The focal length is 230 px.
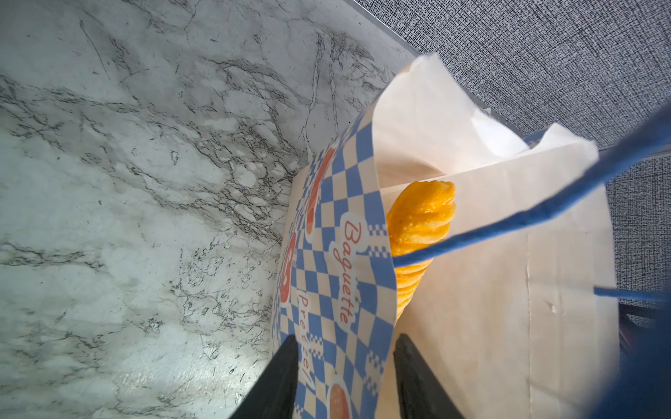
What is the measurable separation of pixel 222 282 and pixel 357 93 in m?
0.34

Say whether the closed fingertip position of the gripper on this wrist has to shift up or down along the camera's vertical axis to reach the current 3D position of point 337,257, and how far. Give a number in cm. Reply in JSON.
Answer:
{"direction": "up", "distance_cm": 3.4}

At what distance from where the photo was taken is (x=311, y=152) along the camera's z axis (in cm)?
35.3

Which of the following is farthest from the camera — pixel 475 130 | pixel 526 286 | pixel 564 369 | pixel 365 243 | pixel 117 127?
pixel 117 127

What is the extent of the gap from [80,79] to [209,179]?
148 millimetres

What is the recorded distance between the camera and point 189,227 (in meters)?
0.28

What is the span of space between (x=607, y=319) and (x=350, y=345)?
0.17m

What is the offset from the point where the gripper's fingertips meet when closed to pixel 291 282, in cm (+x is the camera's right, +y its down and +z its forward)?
(-2.9, -1.4, 4.0)

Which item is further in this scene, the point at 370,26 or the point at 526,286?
the point at 370,26

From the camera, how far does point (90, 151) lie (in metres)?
0.24

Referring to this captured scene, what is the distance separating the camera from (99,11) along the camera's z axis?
252 mm

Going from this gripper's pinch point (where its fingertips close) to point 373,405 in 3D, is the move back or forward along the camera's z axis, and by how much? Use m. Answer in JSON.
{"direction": "back", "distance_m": 0.018}

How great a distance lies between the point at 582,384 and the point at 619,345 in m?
0.03

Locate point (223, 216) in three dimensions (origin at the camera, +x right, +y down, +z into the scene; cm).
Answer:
(-15.2, 0.3, 29.6)

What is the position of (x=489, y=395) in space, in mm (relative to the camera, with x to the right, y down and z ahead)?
(109, 128, 176)

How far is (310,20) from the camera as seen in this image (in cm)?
36.4

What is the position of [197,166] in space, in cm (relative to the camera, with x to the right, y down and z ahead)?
(-17.8, -5.3, 28.6)

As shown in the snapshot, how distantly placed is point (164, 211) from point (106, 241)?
0.188 ft

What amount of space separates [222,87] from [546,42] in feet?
1.82

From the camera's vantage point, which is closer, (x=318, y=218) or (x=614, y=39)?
(x=318, y=218)

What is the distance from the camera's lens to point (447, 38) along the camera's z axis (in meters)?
0.45

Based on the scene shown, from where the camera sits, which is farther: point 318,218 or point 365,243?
point 318,218

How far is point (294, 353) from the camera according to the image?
8.4cm

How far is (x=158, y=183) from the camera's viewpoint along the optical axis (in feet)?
0.88

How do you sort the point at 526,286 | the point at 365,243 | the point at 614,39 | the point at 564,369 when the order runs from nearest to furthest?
the point at 365,243, the point at 564,369, the point at 526,286, the point at 614,39

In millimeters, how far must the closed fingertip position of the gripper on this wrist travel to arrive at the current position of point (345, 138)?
80

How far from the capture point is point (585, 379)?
0.458 ft
